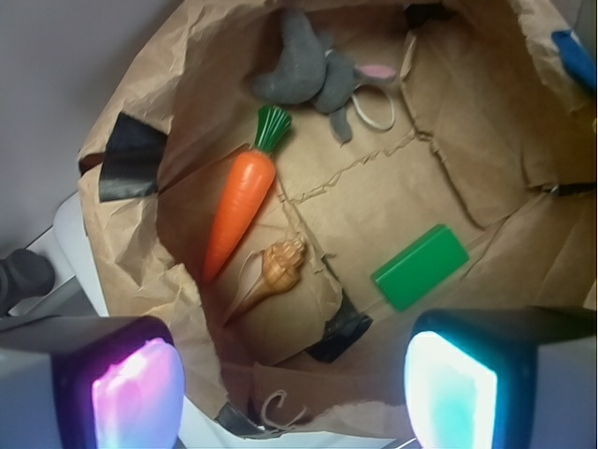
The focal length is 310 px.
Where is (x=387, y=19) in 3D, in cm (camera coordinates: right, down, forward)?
(7.4, -15.0, 21.1)

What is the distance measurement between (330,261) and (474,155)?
12.7 centimetres

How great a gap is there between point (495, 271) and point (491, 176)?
68 mm

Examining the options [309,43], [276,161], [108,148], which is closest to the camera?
[108,148]

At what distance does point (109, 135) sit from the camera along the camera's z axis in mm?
123

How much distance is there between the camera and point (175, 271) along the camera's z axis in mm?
134

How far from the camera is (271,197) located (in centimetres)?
22.2

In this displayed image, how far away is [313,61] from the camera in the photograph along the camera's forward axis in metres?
0.184

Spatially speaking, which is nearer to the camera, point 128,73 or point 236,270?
point 128,73

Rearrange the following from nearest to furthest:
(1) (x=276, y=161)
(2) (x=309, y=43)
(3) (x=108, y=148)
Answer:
(3) (x=108, y=148)
(2) (x=309, y=43)
(1) (x=276, y=161)

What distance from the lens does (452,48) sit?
20.9 cm

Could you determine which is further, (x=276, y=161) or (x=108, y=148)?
(x=276, y=161)

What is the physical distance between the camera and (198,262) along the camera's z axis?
22.4 centimetres

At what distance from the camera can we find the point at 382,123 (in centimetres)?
21.9

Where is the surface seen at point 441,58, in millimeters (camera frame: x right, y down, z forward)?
(114, -123, 214)

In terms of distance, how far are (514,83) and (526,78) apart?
1.1 centimetres

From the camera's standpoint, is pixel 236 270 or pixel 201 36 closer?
pixel 201 36

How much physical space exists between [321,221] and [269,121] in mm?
77

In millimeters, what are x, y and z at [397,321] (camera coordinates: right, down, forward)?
(78, 63, 209)

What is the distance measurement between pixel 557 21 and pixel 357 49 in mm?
128

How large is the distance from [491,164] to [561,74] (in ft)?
0.316

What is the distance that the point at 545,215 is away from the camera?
18.4cm

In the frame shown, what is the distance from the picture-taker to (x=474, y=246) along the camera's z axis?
208 mm
